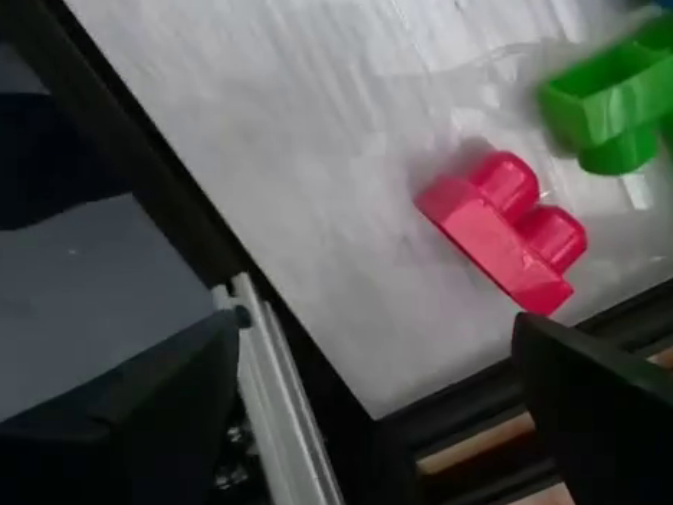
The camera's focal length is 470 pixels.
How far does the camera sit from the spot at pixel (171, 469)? 71 mm
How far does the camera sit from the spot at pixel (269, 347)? 202 mm
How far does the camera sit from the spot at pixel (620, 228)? 207 mm
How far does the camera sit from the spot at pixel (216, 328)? 91 mm
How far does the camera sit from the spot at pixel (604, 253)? 213 mm
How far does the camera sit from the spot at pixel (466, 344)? 232 mm
